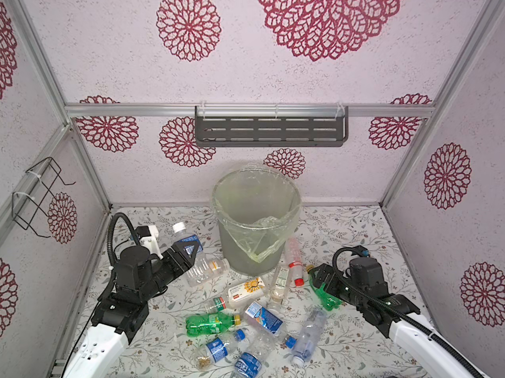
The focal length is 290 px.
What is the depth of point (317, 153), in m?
1.103
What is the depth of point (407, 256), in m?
1.131
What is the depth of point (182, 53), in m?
0.834
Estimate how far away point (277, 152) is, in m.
1.104
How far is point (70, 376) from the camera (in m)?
0.451
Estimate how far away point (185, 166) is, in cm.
113.9
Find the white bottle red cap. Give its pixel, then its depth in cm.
(293, 251), 102.0 cm
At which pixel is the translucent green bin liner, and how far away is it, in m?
(250, 201), 0.972 m
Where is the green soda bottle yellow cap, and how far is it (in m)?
(216, 322), 0.856 m
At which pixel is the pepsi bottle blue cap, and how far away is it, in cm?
(215, 350), 80.5 cm
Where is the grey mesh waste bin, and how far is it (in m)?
(257, 216), 0.809 m
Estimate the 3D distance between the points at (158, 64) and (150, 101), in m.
0.116
